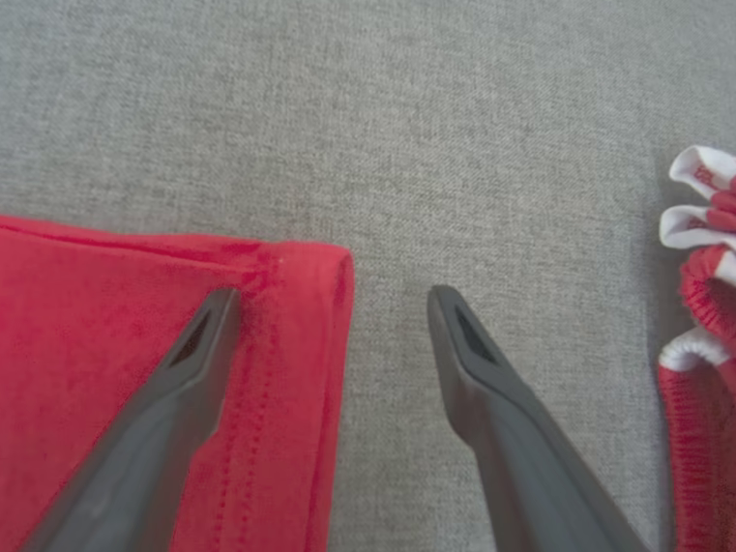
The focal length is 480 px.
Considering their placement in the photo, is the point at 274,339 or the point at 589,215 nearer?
the point at 274,339

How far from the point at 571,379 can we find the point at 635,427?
2.4 cm

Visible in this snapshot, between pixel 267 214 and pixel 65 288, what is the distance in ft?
0.156

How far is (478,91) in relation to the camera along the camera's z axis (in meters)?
0.141

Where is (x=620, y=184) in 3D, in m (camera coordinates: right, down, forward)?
(0.077, -0.028, 0.149)

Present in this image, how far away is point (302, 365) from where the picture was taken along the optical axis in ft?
0.353

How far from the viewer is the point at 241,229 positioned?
11.1 centimetres

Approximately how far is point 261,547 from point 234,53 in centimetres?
11.8

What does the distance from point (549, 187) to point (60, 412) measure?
137 mm

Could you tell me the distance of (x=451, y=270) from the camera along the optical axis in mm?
125

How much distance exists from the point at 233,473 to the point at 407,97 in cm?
10.6

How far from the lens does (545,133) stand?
145 mm

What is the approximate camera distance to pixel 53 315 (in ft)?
0.326

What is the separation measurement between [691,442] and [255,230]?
0.129 m

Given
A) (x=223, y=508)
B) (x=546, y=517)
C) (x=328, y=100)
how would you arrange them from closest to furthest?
(x=546, y=517) < (x=223, y=508) < (x=328, y=100)

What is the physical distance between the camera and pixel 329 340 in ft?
0.362

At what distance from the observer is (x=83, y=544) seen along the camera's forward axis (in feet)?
0.178

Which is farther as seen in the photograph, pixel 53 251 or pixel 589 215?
pixel 589 215

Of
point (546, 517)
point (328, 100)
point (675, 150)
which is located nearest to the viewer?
point (546, 517)

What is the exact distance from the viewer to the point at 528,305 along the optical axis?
0.129 meters

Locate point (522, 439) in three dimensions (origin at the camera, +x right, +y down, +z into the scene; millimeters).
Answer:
(23, 24, 71)

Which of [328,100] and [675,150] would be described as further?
[675,150]

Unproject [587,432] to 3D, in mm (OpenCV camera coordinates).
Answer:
(58, 42, 127)
